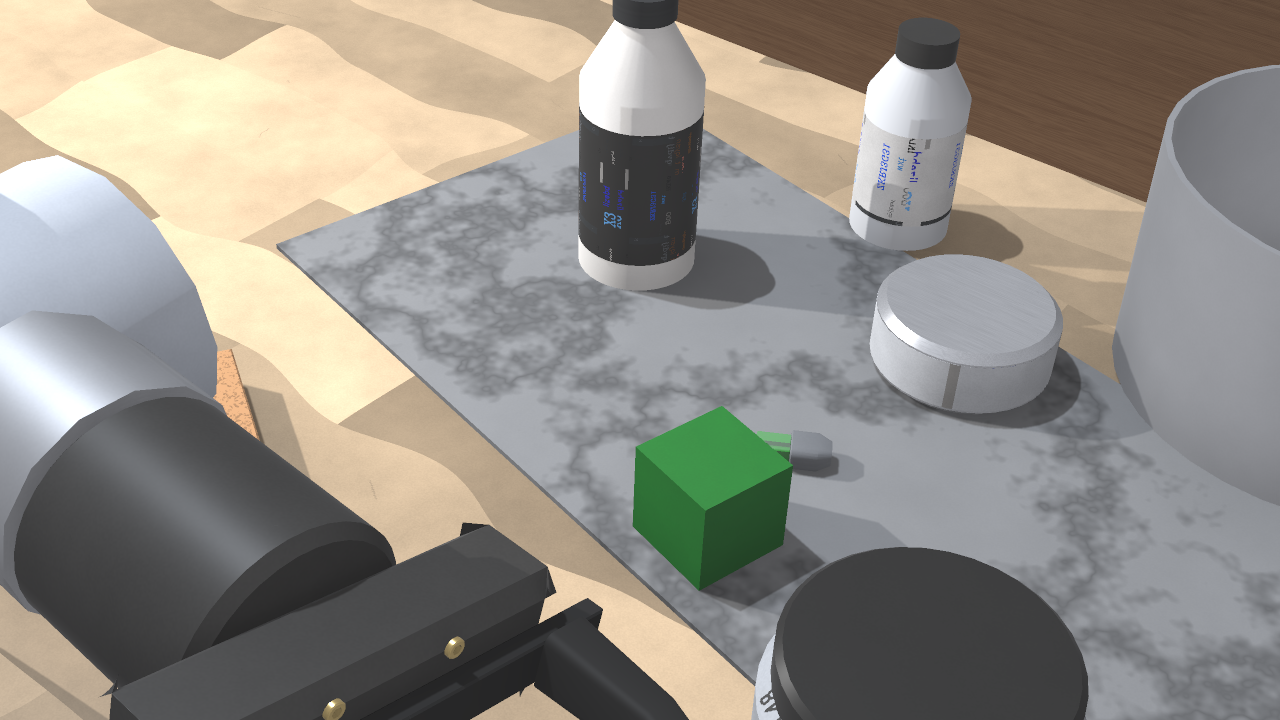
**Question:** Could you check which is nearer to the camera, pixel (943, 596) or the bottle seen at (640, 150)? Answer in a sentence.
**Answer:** Comparing pixel (943, 596) with the bottle seen at (640, 150), the nearer to the camera is pixel (943, 596).

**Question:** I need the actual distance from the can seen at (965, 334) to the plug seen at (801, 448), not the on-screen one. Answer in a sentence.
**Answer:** Measured point to point, the can seen at (965, 334) and the plug seen at (801, 448) are 9.5 centimeters apart.

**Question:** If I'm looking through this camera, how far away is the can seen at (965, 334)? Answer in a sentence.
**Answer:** Relative to the camera, the can seen at (965, 334) sits at a depth of 67.4 centimeters.

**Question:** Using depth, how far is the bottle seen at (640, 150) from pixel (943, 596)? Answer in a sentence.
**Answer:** The segment joining the bottle seen at (640, 150) and pixel (943, 596) has a length of 34.5 centimeters.

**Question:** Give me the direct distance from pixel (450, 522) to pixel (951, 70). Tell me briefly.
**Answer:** Pixel (450, 522) and pixel (951, 70) are 33.3 centimeters apart.

